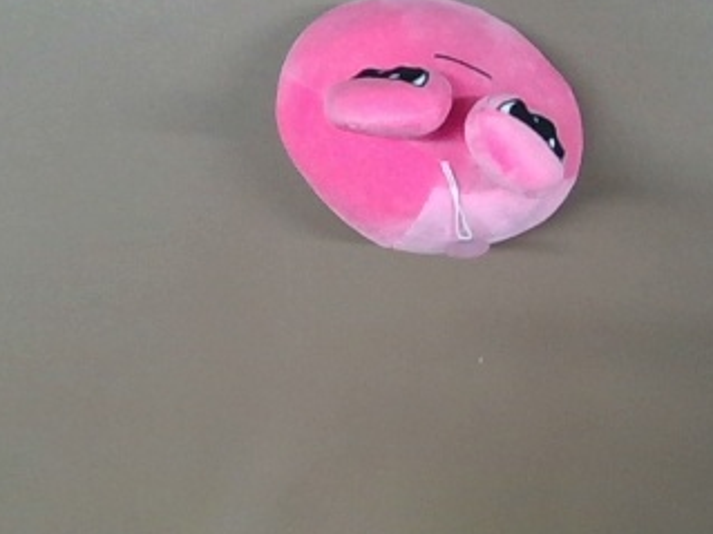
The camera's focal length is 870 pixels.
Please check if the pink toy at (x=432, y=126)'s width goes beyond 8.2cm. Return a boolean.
True
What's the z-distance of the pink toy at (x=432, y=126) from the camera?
41.4cm.
